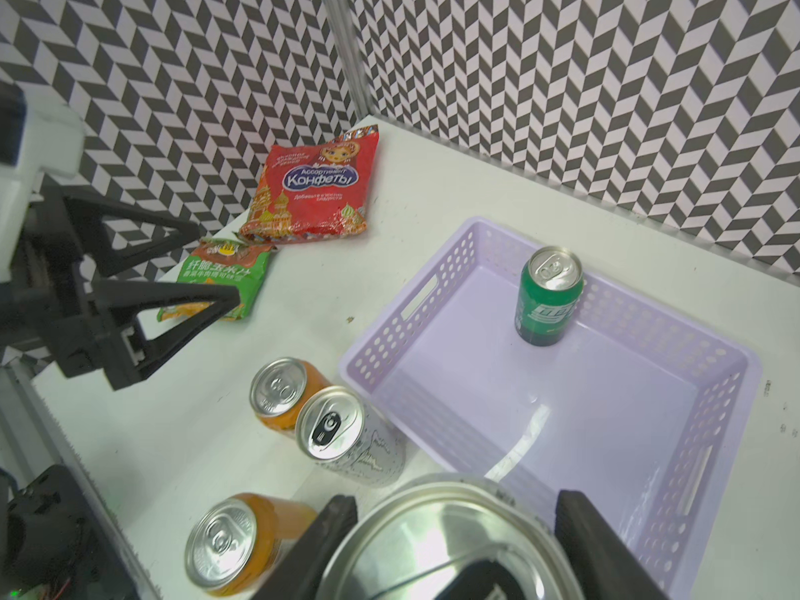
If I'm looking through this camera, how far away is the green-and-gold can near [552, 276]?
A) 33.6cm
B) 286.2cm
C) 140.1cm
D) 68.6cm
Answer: A
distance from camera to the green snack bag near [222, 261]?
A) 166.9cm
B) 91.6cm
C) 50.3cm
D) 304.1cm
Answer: C
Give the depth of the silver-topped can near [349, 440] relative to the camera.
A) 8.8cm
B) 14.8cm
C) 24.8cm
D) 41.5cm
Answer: C
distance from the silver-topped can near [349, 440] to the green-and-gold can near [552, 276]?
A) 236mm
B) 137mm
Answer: A
